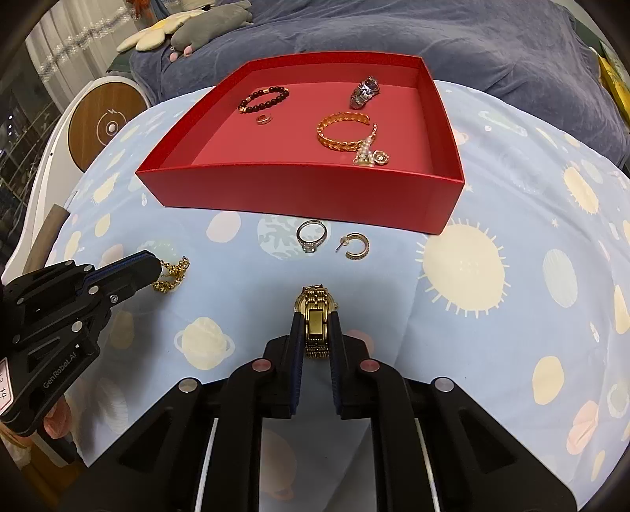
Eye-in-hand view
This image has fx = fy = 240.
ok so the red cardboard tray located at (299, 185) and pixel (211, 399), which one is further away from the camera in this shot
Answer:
The red cardboard tray located at (299, 185)
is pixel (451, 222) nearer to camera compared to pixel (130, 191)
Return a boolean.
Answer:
True
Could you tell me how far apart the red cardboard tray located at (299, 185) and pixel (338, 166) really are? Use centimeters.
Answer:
Around 2.9 cm
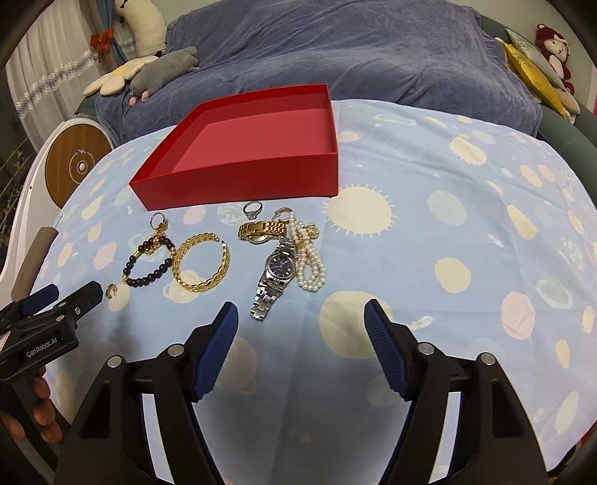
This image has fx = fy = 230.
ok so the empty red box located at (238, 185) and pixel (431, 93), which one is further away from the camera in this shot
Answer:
Pixel (431, 93)
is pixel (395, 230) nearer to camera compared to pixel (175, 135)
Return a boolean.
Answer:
True
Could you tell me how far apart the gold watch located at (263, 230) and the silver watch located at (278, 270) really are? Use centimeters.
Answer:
Around 4.4 cm
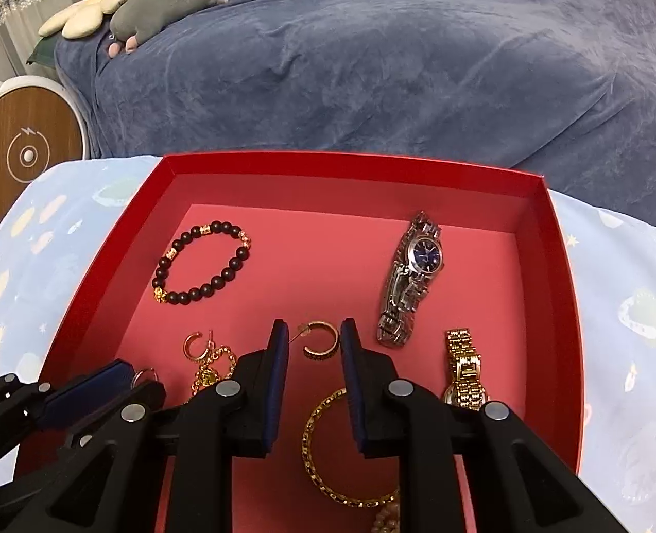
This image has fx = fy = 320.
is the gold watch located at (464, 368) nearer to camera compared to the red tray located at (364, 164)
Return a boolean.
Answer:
True
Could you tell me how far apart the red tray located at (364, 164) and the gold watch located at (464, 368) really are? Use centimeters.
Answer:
Around 11.5 cm
